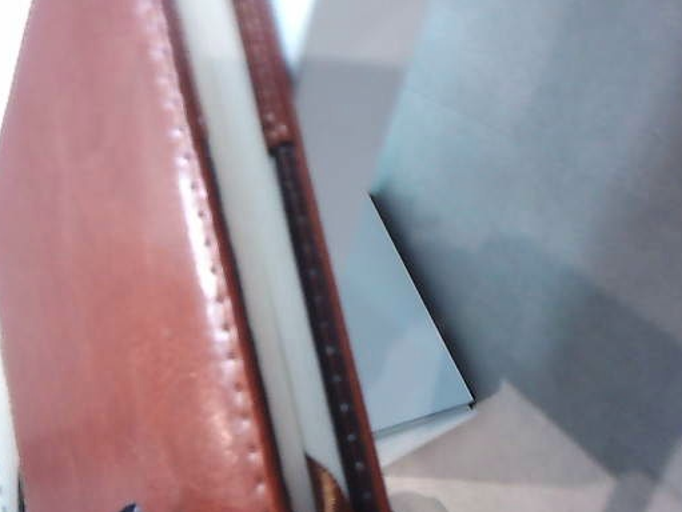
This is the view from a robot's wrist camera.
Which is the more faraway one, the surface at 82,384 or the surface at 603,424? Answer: the surface at 603,424
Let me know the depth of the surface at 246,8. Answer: roughly 4.0 in
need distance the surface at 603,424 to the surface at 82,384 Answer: roughly 26.2 in
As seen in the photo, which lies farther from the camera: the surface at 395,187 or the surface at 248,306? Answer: the surface at 395,187
